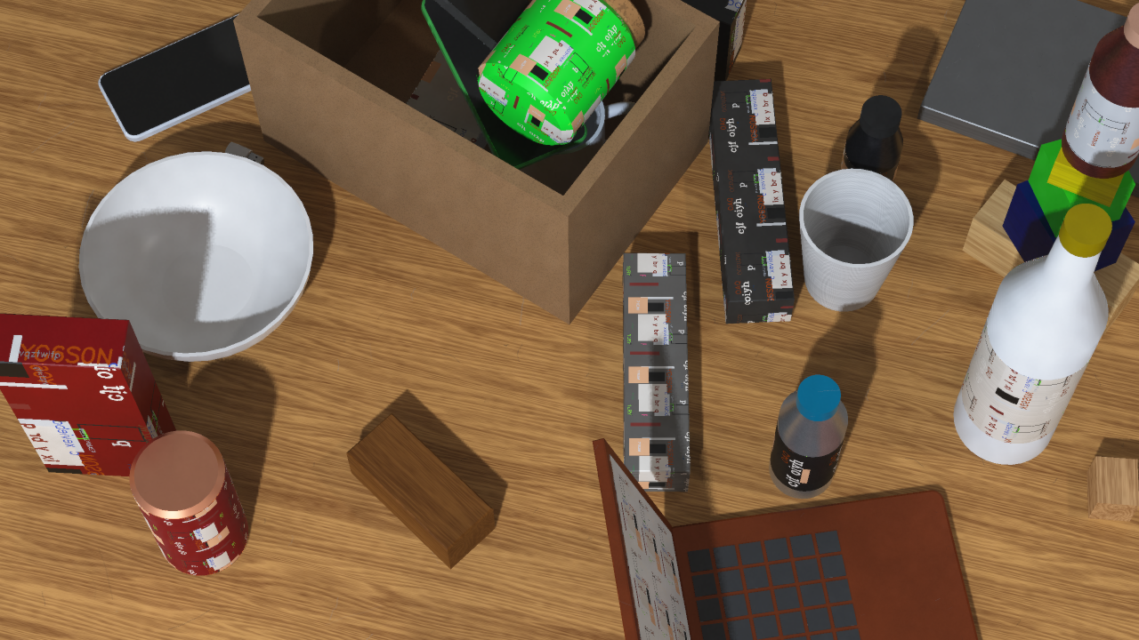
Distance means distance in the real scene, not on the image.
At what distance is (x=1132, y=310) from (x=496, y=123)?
0.515 m

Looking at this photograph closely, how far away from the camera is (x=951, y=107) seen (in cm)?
170.4

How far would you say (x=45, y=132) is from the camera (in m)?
1.723

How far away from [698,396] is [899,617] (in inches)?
8.97

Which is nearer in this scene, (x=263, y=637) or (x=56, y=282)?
(x=263, y=637)

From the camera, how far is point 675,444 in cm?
155.1

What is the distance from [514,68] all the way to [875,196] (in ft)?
0.990

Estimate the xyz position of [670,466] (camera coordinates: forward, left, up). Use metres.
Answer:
(1.543, -0.074, -0.107)

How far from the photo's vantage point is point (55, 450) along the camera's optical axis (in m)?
1.547

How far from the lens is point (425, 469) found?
1.542 m

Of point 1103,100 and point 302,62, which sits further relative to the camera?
point 302,62

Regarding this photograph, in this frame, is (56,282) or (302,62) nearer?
(302,62)

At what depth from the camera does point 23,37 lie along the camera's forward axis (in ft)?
5.792

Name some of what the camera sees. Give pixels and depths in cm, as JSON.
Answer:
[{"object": "block", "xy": [1112, 488], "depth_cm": 154.3}, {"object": "bottle", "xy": [808, 438], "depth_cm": 148.6}]

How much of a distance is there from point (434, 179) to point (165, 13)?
0.347 meters

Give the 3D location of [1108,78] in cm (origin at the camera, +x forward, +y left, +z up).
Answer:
(137.9, -35.2, 15.8)

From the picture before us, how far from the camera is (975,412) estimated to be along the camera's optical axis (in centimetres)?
154.3

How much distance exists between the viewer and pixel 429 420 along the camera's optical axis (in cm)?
160.5
